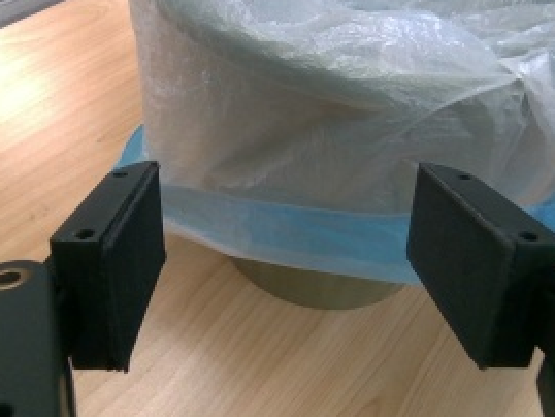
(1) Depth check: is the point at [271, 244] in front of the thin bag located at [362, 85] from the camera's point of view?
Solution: no
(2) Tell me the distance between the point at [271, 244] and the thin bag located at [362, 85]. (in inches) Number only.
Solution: 3
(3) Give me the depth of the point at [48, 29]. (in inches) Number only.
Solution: 18
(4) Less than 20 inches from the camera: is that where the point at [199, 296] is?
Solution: yes
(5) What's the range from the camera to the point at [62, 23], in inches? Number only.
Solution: 19
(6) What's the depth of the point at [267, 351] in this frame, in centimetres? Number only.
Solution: 28
